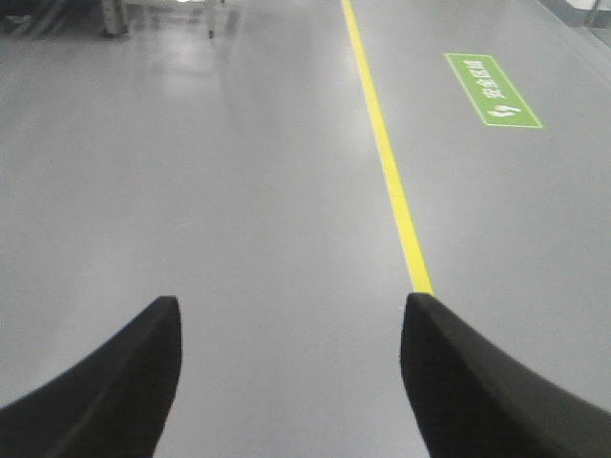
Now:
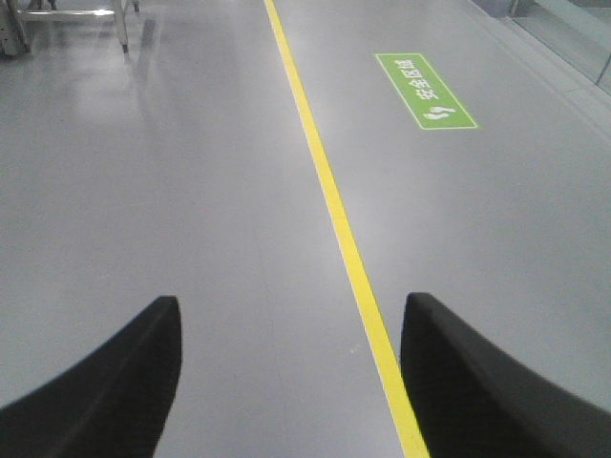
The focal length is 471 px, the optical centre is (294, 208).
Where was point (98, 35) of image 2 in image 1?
[188, 21]
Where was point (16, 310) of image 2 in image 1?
[114, 243]
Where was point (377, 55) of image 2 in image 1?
[447, 55]
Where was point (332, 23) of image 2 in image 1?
[405, 22]
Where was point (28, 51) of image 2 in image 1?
[126, 31]
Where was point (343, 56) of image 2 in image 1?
[413, 53]
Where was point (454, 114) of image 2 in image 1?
[519, 114]
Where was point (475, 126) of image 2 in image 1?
[540, 126]
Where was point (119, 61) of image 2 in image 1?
[205, 45]
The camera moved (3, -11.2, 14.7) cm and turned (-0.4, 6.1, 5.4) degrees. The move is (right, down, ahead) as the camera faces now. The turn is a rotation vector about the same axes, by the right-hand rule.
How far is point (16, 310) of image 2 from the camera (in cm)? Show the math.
Match in image 1: (114, 243)
Lens distortion: small
Without the rotation = (114, 243) rotated by (0.4, -6.1, -5.4) degrees = (58, 261)
Shift in y = 261 - 310 = -49 px
Pixels from centre = 261 - 208 = 53 px
Depth = (focal length · move down - pixels from centre · move ahead) / shift = (471 · (-11.2) - 53 · 14.7) / (-49) = (-5275.2 - 779.1) / (-49) = -6054.3 / (-49) = 123.6 cm
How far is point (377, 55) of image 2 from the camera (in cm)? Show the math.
Match in image 1: (447, 55)
Lens distortion: small
Without the rotation = (447, 55) rotated by (0.4, -6.1, -5.4) degrees = (379, 44)
Shift in y = 44 - 55 = -11 px
Pixels from centre = 44 - 208 = -164 px
Depth = (focal length · move down - pixels from centre · move ahead) / shift = (471 · (-11.2) - (-164) · 14.7) / (-11) = (-5275.2 - (-2410.8)) / (-11) = -2864.4 / (-11) = 260.4 cm
